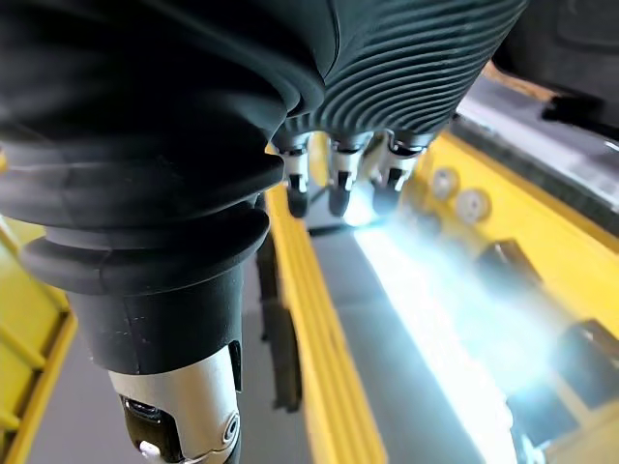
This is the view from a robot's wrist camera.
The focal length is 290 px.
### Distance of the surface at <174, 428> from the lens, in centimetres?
About 8.5 centimetres.

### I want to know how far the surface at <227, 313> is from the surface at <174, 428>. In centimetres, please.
About 3.7 centimetres.

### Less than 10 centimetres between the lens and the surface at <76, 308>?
yes

